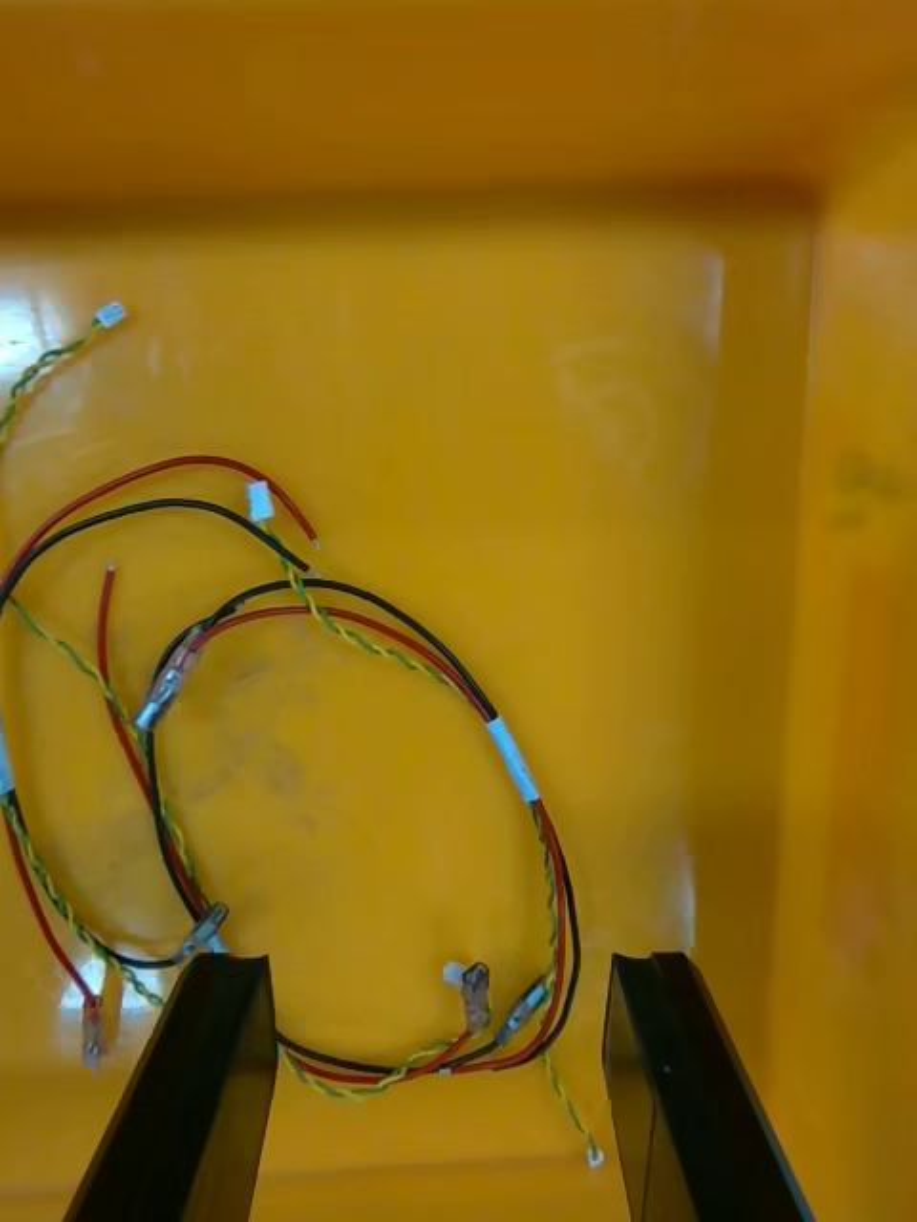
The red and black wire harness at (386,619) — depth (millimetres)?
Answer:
about 186 millimeters
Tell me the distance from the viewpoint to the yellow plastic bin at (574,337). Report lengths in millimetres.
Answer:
about 174 millimeters
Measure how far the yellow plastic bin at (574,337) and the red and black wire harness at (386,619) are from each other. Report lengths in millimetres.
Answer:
about 80 millimeters
